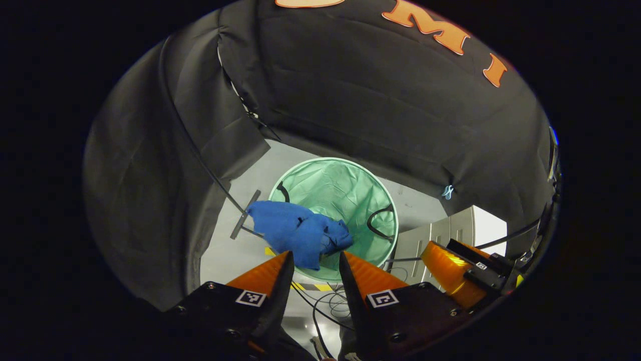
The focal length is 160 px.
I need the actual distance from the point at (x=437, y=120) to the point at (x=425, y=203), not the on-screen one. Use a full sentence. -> The 3D distance between the point at (x=437, y=120) and the point at (x=425, y=203) comes to 28.1 inches.
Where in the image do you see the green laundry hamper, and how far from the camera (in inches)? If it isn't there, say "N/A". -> (x=340, y=185), 23.3 inches
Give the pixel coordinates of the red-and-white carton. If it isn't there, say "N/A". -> N/A
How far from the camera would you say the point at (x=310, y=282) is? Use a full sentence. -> The distance from the camera to the point at (x=310, y=282) is 22.8 inches.
